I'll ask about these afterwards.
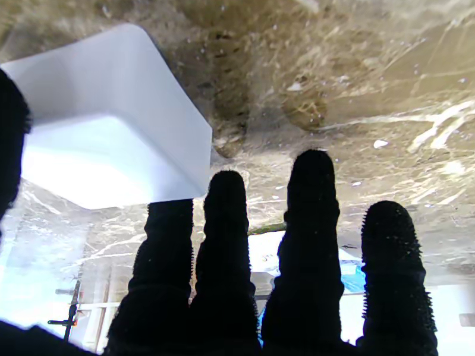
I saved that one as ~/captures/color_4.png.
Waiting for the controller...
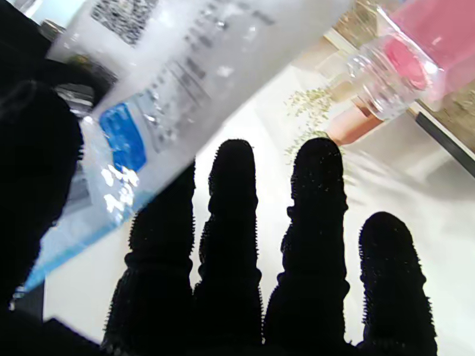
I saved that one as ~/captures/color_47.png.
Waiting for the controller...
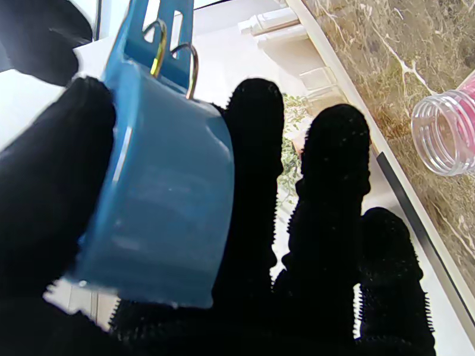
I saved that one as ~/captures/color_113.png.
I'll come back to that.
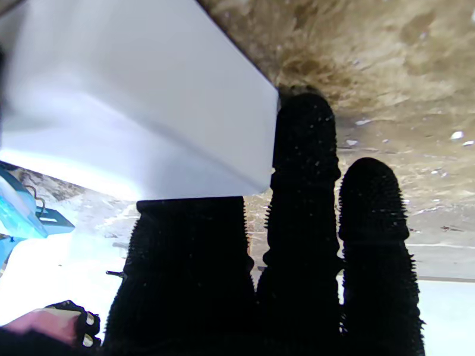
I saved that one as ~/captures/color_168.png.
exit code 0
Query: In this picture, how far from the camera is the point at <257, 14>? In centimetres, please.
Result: Roughly 7.0 centimetres from the viewpoint.
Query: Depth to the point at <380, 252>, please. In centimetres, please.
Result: Looks like 10.6 centimetres.
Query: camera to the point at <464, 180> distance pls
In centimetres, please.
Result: 14.3 centimetres or so.
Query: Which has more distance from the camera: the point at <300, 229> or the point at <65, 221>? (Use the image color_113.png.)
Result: The point at <300, 229>, by depth.
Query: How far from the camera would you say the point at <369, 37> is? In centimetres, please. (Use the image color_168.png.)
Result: That's 7.3 centimetres.
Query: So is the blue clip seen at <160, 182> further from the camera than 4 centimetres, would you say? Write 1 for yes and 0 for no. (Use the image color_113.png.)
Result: 1
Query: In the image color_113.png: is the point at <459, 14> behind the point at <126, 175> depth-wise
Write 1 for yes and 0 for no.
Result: 1
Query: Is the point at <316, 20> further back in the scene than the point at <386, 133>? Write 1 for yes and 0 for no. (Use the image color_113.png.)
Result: 1
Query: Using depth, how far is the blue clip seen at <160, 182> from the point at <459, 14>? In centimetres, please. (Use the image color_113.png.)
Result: Looks like 39.3 centimetres.
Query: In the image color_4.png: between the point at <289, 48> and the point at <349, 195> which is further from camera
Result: The point at <349, 195> is more distant.
